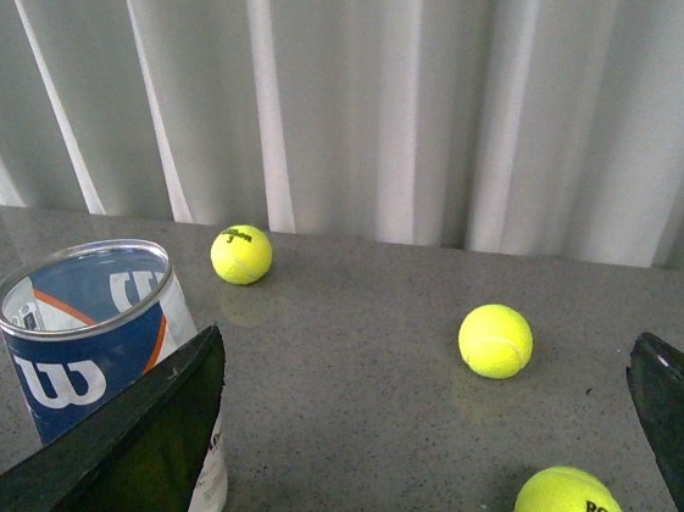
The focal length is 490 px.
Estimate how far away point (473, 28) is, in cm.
54.0
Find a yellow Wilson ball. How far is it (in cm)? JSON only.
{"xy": [561, 493], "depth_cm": 29.7}
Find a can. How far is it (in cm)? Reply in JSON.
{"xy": [118, 300], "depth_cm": 25.0}
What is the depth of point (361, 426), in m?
0.411
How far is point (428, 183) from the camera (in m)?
0.630
